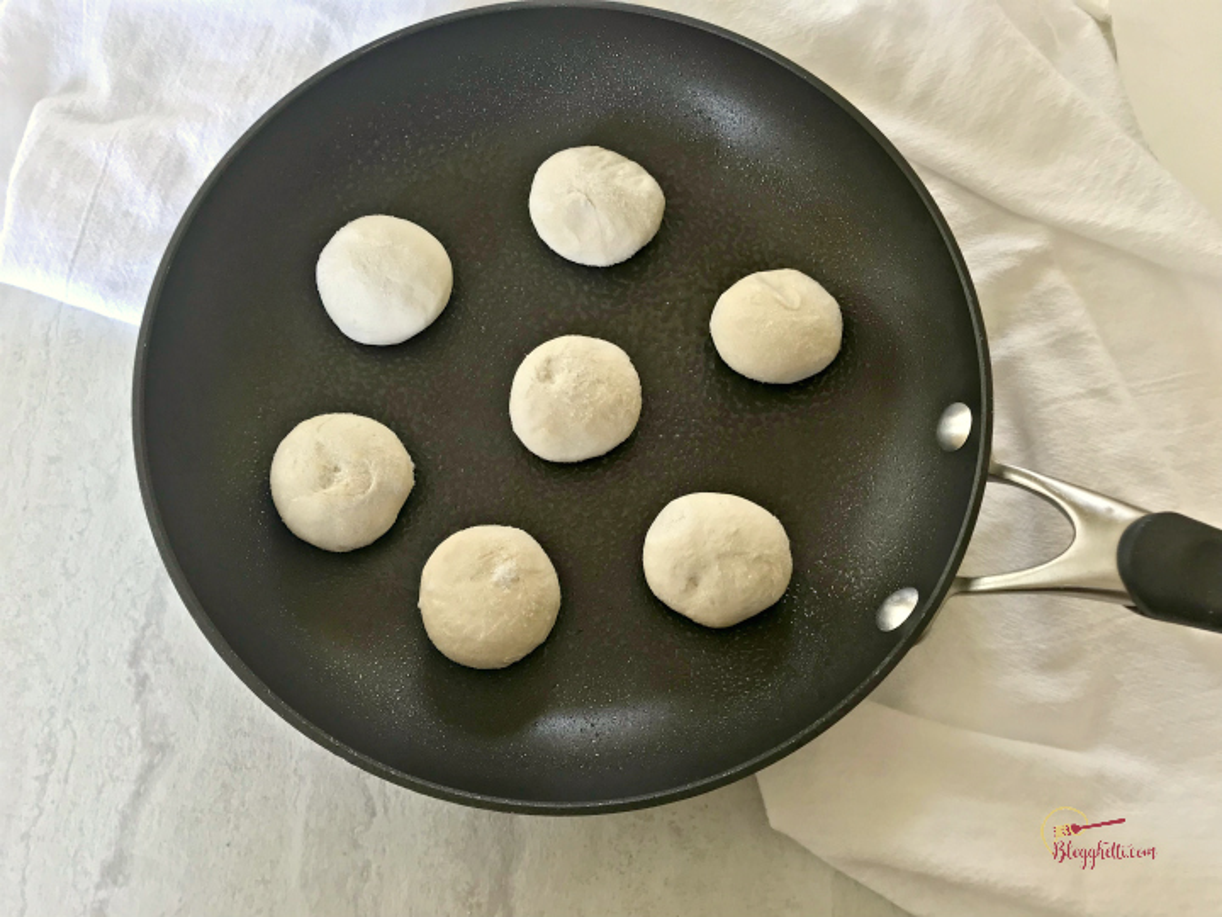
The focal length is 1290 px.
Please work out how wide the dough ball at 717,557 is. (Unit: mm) Roughly 51 mm.
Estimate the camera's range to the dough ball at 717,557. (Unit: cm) Roughly 43.8 cm.
